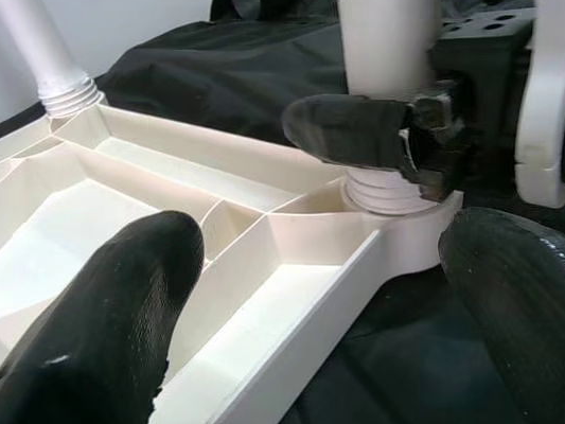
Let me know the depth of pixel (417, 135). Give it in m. 0.148 m
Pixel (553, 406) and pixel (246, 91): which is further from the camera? Pixel (246, 91)
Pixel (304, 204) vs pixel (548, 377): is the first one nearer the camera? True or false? False
